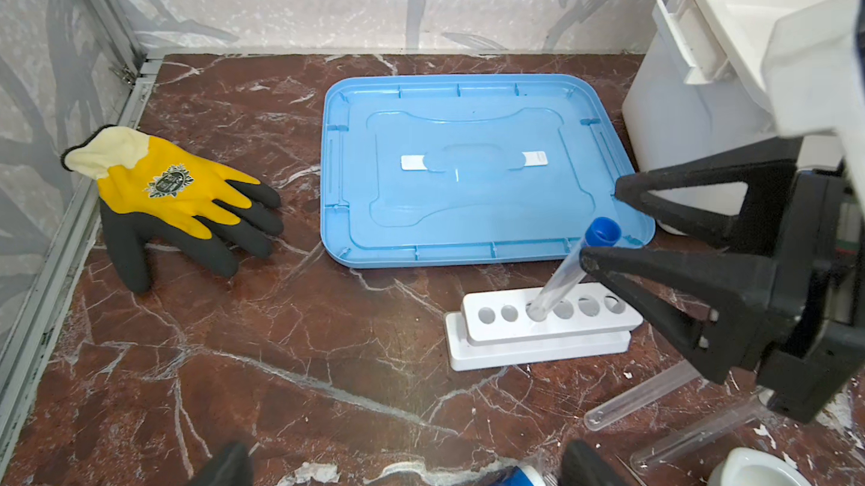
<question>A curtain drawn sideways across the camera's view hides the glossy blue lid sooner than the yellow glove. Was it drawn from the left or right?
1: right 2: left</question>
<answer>1</answer>
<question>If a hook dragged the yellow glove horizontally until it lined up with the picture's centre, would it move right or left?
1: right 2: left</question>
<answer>1</answer>
